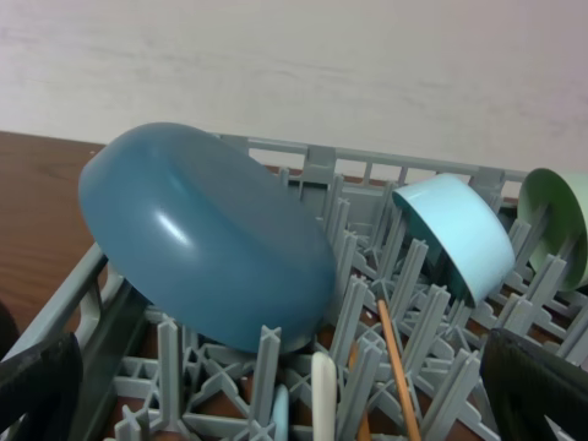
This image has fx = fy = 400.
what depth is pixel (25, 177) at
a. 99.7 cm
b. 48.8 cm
b
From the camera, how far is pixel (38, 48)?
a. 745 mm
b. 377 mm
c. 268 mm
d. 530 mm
d
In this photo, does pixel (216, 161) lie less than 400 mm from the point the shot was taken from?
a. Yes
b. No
a
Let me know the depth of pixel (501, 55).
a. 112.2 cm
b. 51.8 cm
b
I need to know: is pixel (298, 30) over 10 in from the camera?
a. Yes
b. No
a
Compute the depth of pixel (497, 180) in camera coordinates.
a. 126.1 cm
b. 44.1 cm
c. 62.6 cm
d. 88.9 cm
b
